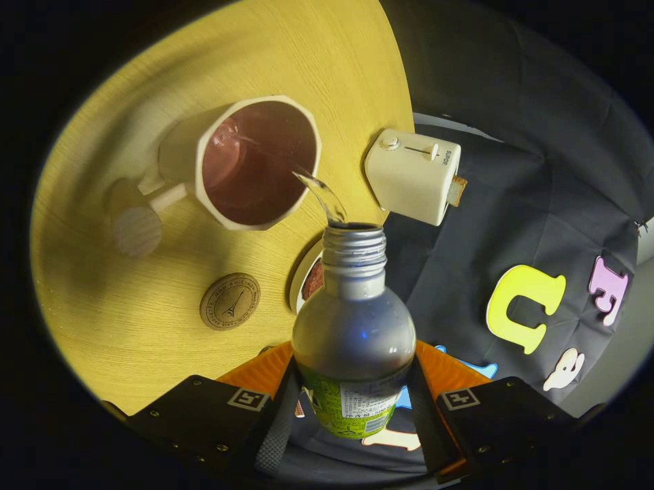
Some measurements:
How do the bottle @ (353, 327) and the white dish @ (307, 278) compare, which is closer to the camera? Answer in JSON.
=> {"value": "bottle"}
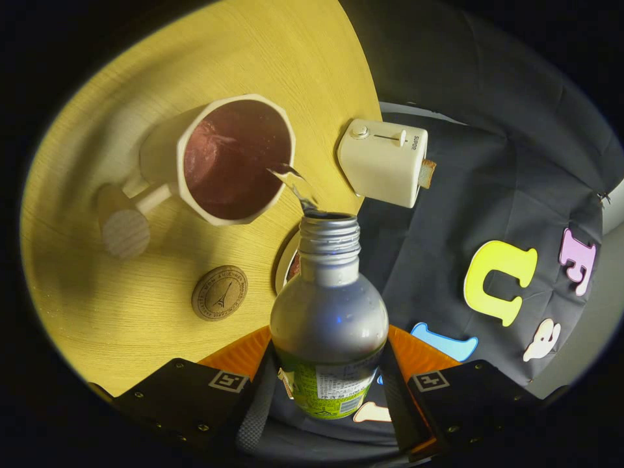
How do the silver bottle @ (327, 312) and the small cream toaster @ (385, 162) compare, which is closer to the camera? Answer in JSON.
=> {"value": "silver bottle"}
